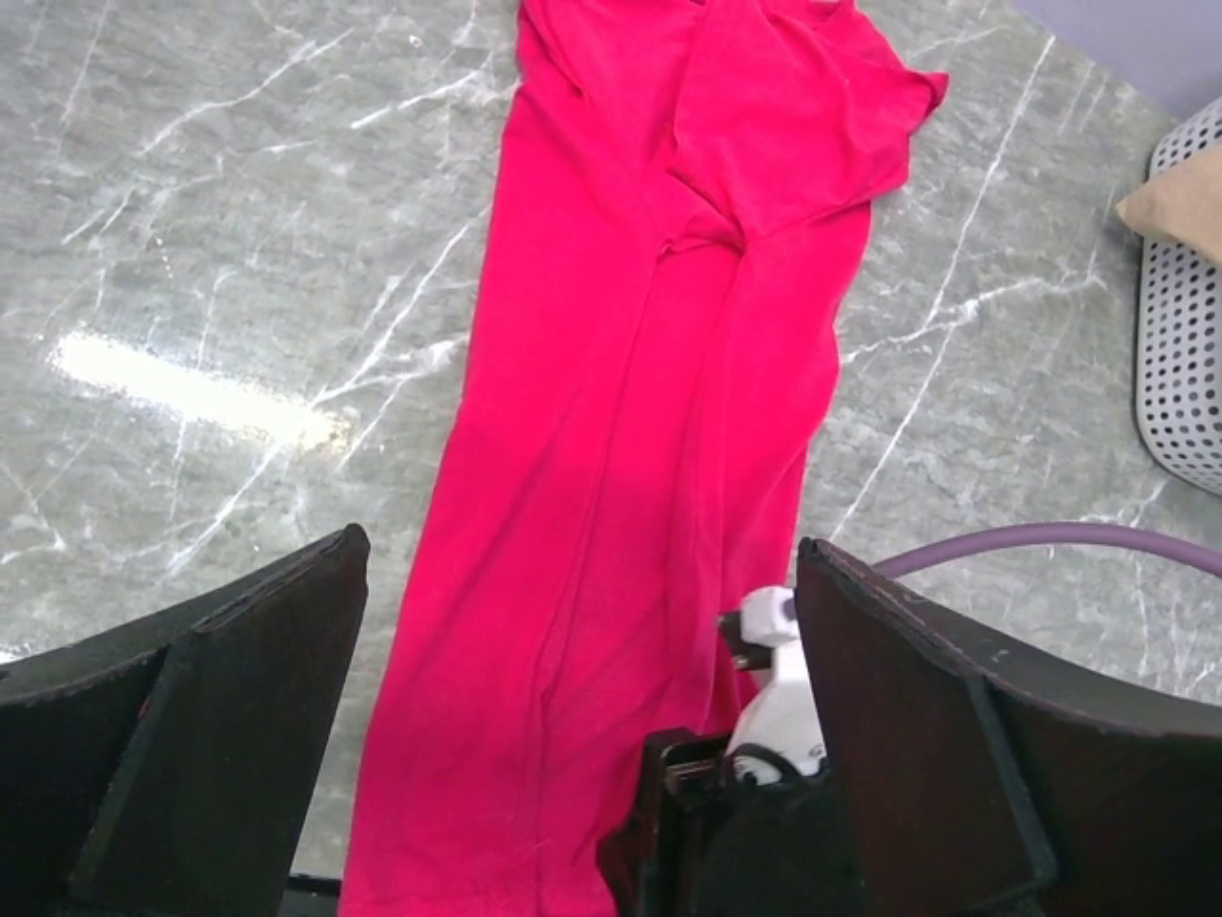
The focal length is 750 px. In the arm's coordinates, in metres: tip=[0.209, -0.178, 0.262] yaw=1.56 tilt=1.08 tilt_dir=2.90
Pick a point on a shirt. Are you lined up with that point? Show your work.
Shirt: at (650, 383)
Spot straight below the gripper: (403, 563)
Offset right in the picture ≈ 0.131 m
Offset up in the picture ≈ 0.106 m
Picture right, in the arm's axes = (cos(yaw), sin(yaw)) = (cos(1.56), sin(1.56)) = (0.011, 1.000)
Picture up, in the arm's axes = (-sin(yaw), cos(yaw)) = (-1.000, 0.011)
Move = offset right · picture right + offset up · picture up = 0.131 · (0.011, 1.000) + 0.106 · (-1.000, 0.011) = (-0.105, 0.132) m
New position = tip + move = (0.209, -0.178) + (-0.105, 0.132) = (0.104, -0.046) m
Length of the move = √((-0.105)² + 0.132²) = 0.169 m
Lined up (within 0.02 m)? 0.169 ≥ 0.02, so no
